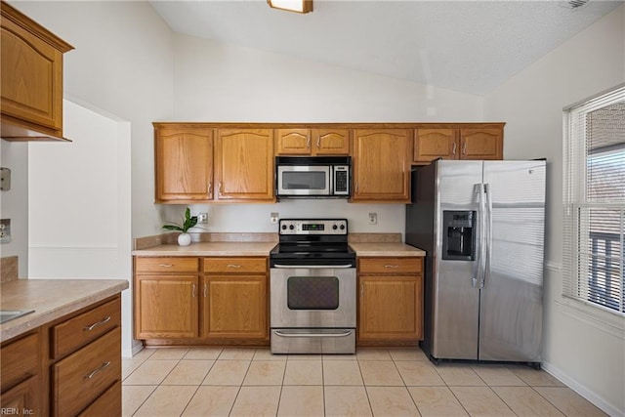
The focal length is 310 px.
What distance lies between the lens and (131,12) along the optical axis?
8.82ft

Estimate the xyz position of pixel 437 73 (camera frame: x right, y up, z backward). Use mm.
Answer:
(1255, 1358, -3104)

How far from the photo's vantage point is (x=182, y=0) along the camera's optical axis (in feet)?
9.02

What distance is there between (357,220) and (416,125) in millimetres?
1148

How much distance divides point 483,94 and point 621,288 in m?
2.23

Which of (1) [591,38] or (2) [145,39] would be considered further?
(2) [145,39]

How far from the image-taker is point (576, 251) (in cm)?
223

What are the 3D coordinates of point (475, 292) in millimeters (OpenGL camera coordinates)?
(1311, -677, -2482)

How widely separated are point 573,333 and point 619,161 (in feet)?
4.04

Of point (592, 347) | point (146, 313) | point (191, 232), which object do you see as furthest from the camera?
point (191, 232)

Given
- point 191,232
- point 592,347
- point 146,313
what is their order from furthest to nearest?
point 191,232 → point 146,313 → point 592,347

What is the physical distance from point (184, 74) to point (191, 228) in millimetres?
1691

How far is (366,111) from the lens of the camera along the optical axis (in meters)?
3.42

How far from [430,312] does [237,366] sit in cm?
166

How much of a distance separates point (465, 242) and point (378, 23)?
1925mm

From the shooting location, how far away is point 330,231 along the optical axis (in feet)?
11.0

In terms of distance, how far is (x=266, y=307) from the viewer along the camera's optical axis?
9.04 ft

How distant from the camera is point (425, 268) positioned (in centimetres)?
274

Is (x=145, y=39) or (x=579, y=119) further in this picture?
(x=145, y=39)

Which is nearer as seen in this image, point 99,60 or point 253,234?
point 99,60

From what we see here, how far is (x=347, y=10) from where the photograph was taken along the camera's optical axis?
244 cm

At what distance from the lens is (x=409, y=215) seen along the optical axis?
3.24m

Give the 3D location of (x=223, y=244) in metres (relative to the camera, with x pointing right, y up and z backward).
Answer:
(-0.94, -0.38, -3.22)
